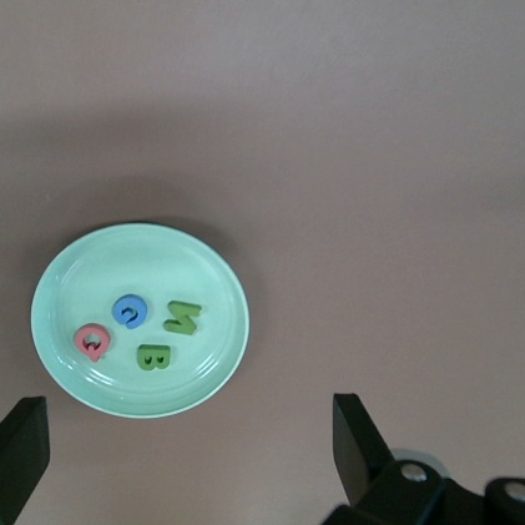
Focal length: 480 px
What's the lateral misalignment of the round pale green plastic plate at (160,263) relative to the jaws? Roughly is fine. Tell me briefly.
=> Around 44 millimetres to the left.
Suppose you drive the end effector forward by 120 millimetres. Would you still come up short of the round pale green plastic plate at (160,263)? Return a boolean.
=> True
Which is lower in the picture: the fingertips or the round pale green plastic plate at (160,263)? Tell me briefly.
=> The fingertips are lower in the picture.
